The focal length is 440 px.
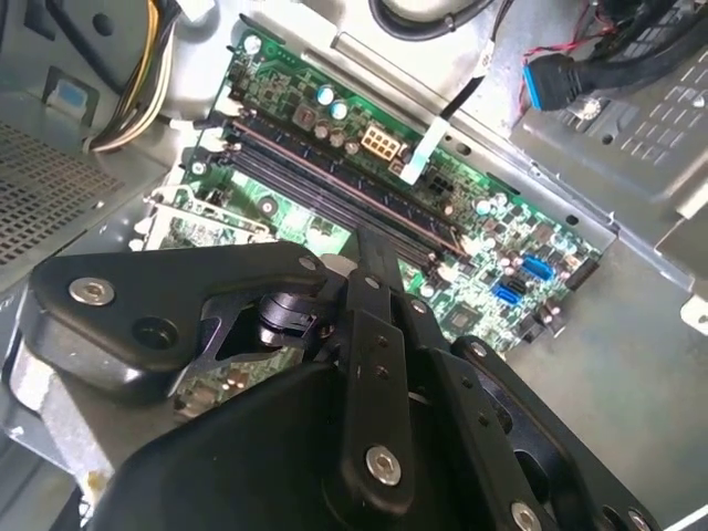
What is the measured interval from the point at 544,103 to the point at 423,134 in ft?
0.202

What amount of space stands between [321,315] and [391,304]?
0.022 metres

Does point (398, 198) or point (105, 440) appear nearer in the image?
point (105, 440)

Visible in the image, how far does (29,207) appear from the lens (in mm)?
171

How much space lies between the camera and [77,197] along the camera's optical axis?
0.627ft

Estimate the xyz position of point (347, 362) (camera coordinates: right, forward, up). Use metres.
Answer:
(-0.001, 0.082, -0.018)

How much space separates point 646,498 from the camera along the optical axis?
0.181m

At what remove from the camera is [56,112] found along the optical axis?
239mm

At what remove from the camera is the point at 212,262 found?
0.093 metres

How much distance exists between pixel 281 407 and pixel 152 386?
2.1 centimetres

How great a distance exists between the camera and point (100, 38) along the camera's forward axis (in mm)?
223

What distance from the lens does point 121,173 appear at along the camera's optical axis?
8.84 inches

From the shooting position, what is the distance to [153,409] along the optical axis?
0.068m

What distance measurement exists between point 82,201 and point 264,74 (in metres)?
0.106

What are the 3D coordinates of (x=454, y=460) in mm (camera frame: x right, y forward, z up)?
(17, 75, -34)

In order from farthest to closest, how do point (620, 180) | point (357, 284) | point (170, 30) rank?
point (170, 30)
point (620, 180)
point (357, 284)

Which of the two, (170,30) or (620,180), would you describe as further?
(170,30)
